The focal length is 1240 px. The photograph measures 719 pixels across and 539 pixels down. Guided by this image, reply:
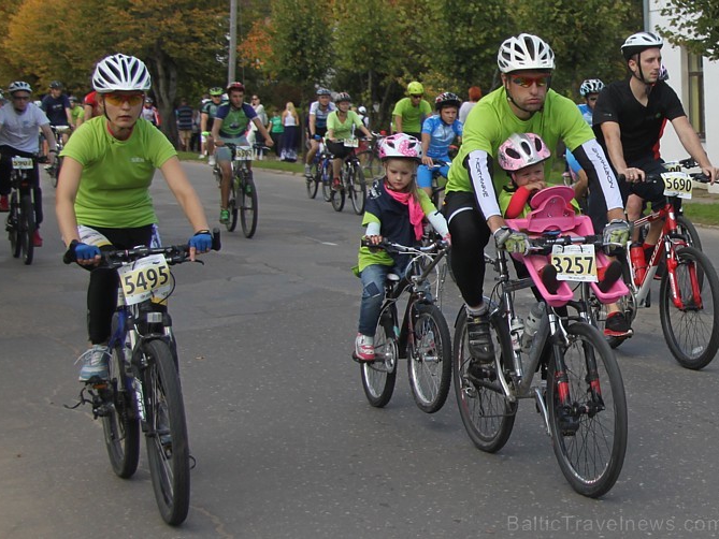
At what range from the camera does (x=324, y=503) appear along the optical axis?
219 inches

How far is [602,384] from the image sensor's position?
206 inches

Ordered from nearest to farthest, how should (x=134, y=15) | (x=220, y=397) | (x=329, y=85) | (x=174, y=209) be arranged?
(x=220, y=397)
(x=174, y=209)
(x=329, y=85)
(x=134, y=15)

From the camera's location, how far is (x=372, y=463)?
6157 mm

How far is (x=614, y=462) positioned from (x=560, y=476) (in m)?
0.65

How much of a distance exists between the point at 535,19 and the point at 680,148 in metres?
3.99

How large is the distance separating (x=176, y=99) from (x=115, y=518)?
5487cm

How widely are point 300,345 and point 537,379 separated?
2.27 meters

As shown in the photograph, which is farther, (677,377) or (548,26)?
(548,26)

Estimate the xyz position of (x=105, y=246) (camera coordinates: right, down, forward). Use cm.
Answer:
(-124, -11, 607)

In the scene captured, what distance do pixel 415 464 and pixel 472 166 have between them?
4.88ft

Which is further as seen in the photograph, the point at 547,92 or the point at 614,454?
the point at 547,92

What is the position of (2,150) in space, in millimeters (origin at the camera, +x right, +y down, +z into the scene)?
(-4142, -1379, 14337)

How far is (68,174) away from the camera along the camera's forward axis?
5.86m

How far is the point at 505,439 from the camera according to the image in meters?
6.10

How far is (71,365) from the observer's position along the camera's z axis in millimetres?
8704

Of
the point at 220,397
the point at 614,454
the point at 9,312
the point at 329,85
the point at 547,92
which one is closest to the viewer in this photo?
the point at 614,454

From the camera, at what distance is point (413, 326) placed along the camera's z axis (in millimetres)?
7006

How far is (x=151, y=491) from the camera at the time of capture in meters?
5.82

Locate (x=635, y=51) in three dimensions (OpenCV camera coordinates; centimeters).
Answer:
(185, -147, 831)

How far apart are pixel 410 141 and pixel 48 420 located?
265 centimetres

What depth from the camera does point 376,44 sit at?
3447cm

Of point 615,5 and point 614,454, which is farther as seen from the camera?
point 615,5
